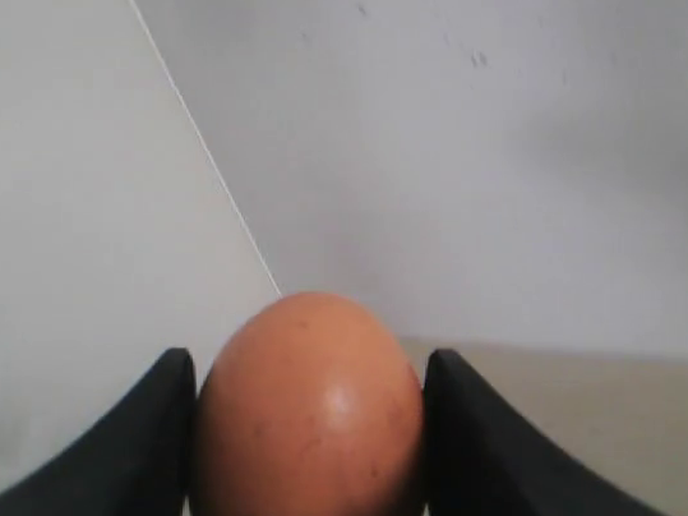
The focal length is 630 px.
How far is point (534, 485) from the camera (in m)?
0.074
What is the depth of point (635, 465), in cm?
43.6
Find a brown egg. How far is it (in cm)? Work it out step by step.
Position in the image: (308, 450)
Edges: (197, 425), (421, 425)
Span in pixels = 421 - 197 = 224 px
Actual span: about 3.7 cm
Distance from the camera = focal length * actual span / span in pixels = 630 * 3.7 / 224 = 10.4 cm
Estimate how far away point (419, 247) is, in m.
0.700
